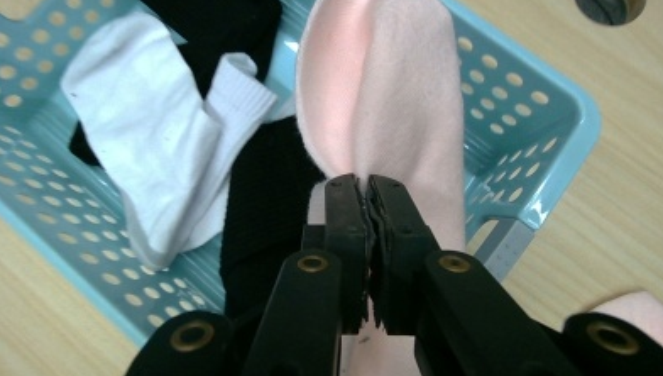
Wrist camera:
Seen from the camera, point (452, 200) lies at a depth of 13.7cm.
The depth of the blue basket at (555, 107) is 17.6cm.
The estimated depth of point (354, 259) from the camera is 7.9cm.
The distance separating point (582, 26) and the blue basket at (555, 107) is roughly 12.8cm.
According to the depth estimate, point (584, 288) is 23.3cm from the camera.
